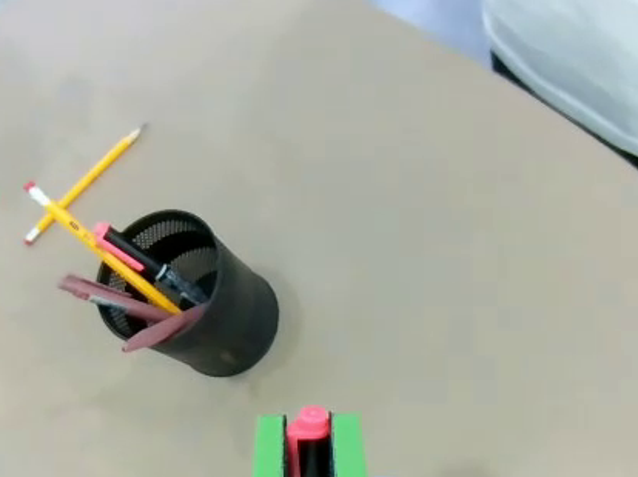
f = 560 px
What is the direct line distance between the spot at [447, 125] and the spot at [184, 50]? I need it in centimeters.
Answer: 27.6
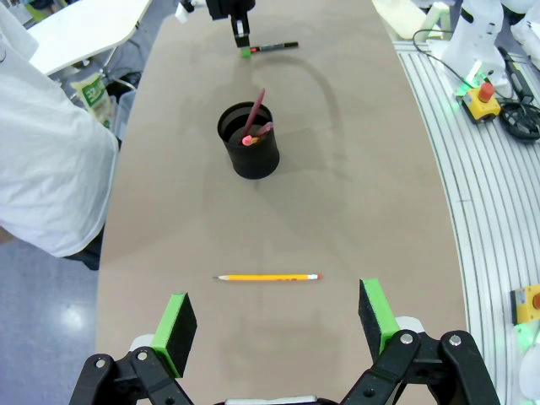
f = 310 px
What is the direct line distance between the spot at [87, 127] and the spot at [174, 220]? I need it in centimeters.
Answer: 34.1
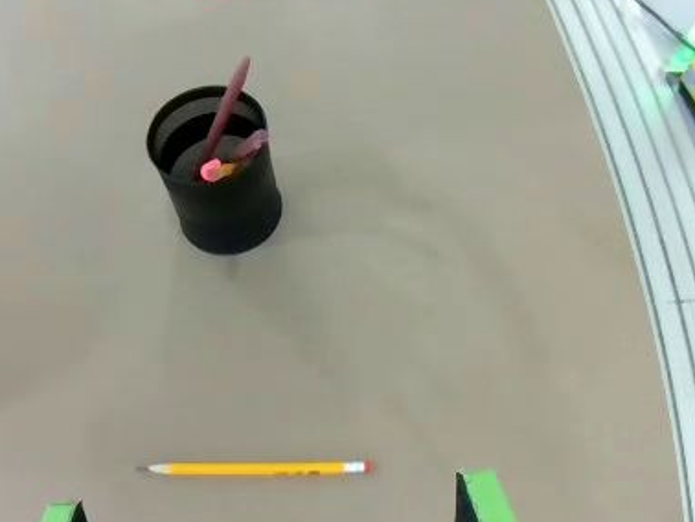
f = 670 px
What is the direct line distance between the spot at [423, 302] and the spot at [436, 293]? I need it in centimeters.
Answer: 1.2
